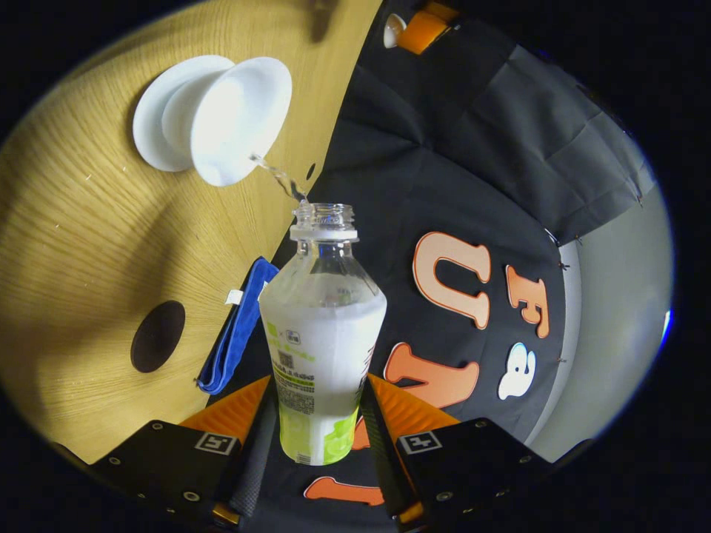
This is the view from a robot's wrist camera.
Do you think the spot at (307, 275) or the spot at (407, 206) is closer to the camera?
The spot at (307, 275)

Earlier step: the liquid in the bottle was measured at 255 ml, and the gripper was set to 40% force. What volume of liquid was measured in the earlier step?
The earlier step measured 255 ml of liquid.

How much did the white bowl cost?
I can't tell the bowl's price from a photo.

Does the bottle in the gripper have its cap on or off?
The cap is off.

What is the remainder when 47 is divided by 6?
The remainder is 5.

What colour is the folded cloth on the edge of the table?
Blue.

